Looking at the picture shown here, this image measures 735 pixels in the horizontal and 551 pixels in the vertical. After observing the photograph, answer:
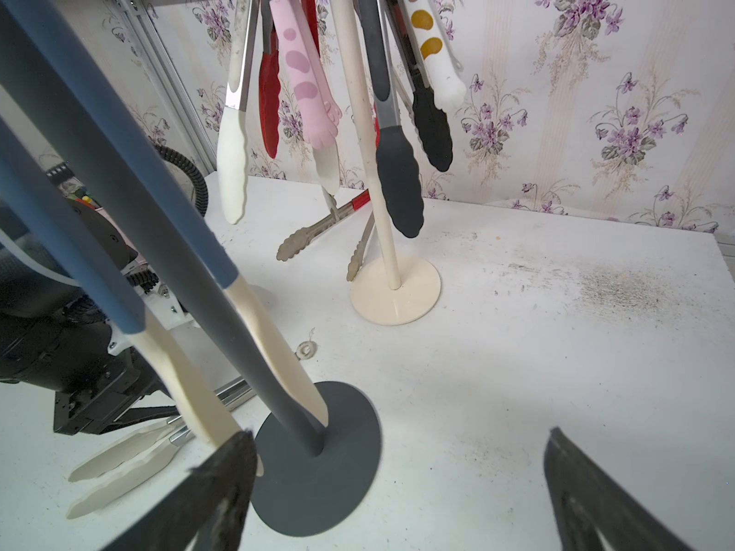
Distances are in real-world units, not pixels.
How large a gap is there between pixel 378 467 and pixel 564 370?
0.755ft

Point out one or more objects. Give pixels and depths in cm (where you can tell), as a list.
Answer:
- dark grey rack (165, 238)
- cream rack (396, 295): 45.9 cm

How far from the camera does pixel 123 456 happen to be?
0.36 metres

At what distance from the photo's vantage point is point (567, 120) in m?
0.49

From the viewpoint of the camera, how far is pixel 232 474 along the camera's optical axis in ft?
0.29

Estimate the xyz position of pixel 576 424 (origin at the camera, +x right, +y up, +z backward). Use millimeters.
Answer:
(215, -142, -299)

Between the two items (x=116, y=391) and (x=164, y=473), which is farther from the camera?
(x=164, y=473)

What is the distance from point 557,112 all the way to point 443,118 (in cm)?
31.5

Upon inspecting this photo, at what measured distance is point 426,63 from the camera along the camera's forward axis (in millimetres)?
260

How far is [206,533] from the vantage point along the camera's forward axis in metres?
0.08

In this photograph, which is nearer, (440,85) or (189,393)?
(189,393)

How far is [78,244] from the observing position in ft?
0.32

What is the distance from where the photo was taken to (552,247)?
1.557 ft

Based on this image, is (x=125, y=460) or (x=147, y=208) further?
(x=125, y=460)

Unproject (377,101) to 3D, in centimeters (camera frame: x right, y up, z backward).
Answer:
(0.9, 12.4, -23.6)

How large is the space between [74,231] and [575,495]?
0.15 meters

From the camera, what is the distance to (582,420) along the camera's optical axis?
0.986 feet

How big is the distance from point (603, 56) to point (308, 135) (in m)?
0.47
